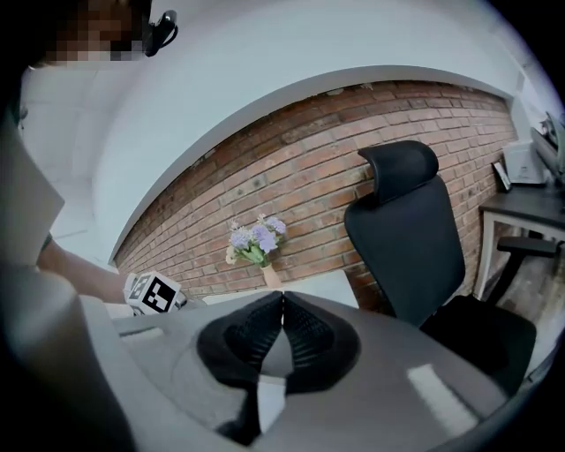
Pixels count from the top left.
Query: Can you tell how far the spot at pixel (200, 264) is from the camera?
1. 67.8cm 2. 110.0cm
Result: 1
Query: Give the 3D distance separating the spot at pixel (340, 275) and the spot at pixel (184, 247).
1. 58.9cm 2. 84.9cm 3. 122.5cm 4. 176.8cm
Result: 2
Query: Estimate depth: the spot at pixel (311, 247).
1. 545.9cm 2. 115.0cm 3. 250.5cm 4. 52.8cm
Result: 4
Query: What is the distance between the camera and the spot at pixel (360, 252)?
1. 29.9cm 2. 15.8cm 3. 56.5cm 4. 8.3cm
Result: 1
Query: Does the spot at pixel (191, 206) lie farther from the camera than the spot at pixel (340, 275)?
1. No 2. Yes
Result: 2
